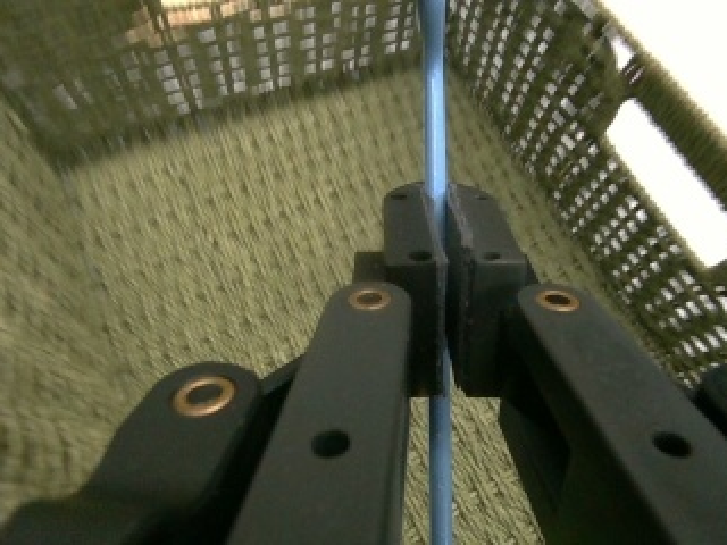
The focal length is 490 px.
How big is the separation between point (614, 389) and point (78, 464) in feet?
0.597

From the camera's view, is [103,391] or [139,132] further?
[139,132]

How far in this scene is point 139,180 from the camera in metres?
0.279

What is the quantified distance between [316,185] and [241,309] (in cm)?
8.4

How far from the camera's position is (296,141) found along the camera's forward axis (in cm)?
29.7

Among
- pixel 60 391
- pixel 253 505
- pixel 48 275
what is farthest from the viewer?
pixel 48 275

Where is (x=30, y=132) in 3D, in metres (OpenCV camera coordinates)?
(-0.172, -0.073, 0.268)

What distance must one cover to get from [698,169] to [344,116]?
198 millimetres

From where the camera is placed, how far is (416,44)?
12.85 inches

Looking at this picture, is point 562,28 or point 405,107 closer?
point 562,28

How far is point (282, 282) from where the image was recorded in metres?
0.257

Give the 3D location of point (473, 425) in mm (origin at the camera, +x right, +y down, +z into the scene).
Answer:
(52, 72, 228)

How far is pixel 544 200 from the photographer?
11.28 inches

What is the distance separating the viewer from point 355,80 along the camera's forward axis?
1.053 feet

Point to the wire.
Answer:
(432, 137)

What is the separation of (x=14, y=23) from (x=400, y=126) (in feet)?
0.649

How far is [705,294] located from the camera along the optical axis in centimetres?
20.3

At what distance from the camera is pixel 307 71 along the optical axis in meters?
0.311
